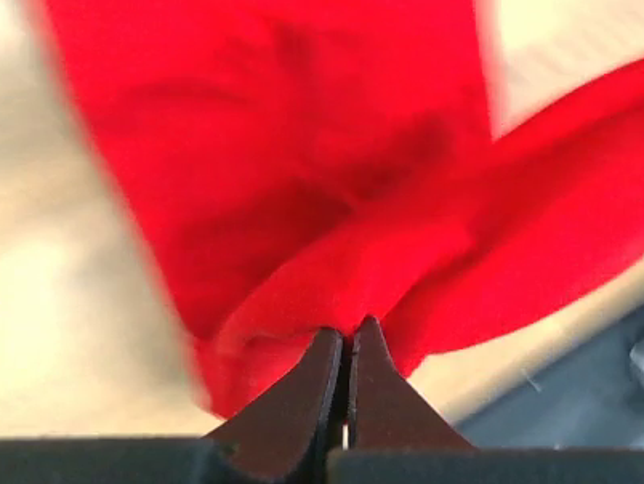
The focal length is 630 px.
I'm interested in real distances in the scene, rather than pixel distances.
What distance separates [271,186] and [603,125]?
0.464 ft

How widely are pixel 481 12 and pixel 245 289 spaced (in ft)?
0.610

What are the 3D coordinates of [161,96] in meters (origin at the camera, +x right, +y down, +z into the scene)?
(-0.063, -0.058, 0.256)

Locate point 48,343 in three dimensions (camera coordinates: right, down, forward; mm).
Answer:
(-109, 41, 260)

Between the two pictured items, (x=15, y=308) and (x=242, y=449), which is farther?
(x=15, y=308)

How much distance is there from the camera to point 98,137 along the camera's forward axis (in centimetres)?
24.9

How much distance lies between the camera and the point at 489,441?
39.6 centimetres

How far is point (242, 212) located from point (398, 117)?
90 millimetres

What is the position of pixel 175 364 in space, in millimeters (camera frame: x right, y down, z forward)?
(-65, 55, 287)

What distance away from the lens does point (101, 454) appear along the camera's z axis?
0.034m

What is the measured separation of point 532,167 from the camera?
0.196 metres

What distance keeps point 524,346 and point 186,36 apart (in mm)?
276

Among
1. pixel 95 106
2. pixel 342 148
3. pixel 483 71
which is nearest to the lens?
pixel 95 106

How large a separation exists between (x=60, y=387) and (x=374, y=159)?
16.8 centimetres

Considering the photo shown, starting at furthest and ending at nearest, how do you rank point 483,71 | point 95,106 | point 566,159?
point 483,71 > point 95,106 > point 566,159

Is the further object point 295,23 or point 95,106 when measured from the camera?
point 295,23

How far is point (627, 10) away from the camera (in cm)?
37.0

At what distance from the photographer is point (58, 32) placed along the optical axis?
23.4 centimetres

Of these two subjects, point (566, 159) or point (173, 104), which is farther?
point (173, 104)

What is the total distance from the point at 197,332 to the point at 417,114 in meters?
0.147

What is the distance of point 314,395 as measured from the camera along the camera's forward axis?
0.095 metres

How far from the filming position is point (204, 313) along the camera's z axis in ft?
0.894

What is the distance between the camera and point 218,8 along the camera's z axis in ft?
0.840
